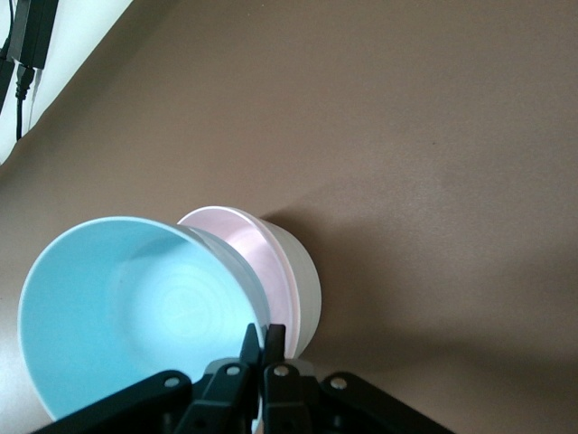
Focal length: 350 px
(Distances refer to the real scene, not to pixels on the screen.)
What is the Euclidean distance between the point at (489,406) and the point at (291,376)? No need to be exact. Roughly 13 centimetres.
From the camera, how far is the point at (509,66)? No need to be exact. Roughly 18 centimetres.
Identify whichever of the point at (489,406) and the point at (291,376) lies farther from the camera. The point at (489,406).
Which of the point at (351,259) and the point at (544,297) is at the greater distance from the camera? The point at (351,259).
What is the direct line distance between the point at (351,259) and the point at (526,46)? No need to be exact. Roughly 15 centimetres.
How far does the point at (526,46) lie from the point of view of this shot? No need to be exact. Roughly 17 centimetres.
